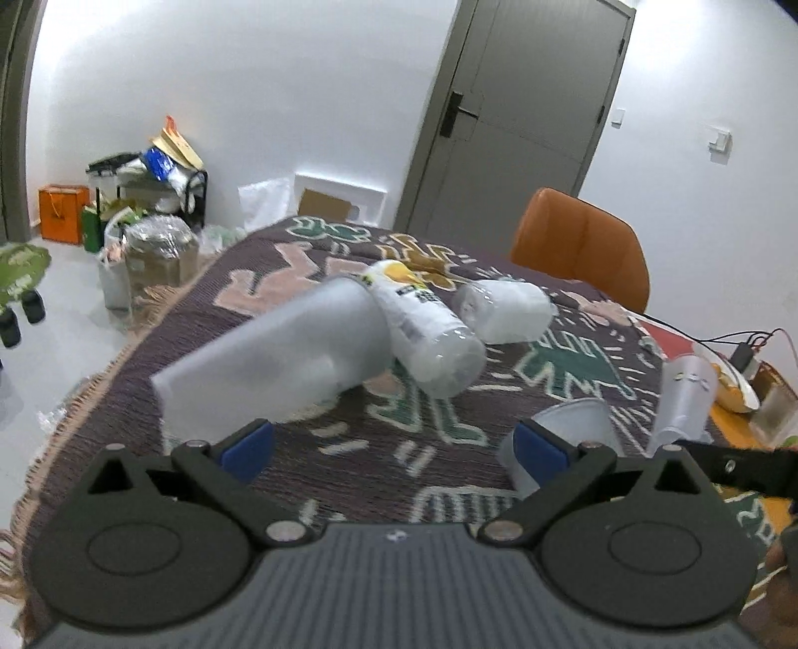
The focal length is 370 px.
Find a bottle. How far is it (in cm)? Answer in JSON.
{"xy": [429, 334], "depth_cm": 27.8}
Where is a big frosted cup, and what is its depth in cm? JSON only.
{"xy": [280, 354], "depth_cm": 21.2}
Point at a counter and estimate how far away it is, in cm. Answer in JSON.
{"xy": [349, 450], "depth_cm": 23.2}
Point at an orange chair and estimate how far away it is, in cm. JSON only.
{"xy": [579, 249], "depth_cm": 88.8}
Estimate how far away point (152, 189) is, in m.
1.428
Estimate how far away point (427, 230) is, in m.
1.793
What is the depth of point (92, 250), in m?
1.512
